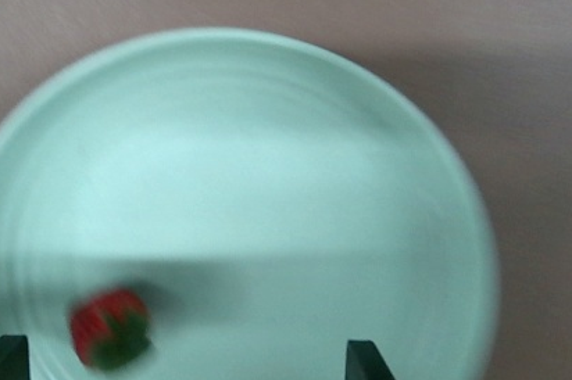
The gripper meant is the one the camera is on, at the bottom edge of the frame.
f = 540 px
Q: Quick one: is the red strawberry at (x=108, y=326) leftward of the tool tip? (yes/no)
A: yes
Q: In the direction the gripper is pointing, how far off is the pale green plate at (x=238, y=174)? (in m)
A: 0.050 metres in the pointing direction.
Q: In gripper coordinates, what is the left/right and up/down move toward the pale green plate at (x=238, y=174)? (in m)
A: The in-plane displacement from the gripper axis to the pale green plate at (x=238, y=174) amounts to 0.016 metres to the right and 0.055 metres up.
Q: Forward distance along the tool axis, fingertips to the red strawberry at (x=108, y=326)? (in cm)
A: 4.2 centimetres along the approach axis.
